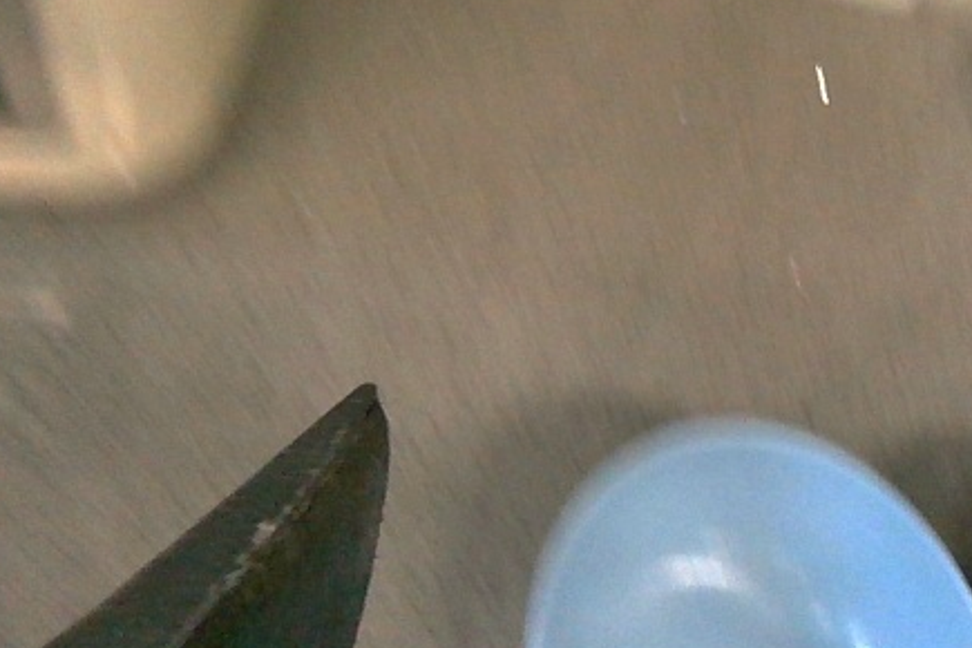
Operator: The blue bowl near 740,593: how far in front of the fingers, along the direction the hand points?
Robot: Close to 12.4 cm.
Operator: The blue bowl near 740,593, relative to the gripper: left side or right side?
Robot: My answer: right.
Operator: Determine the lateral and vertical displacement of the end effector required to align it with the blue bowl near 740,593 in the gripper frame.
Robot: Shift 3.5 cm to the right and 19.2 cm down.
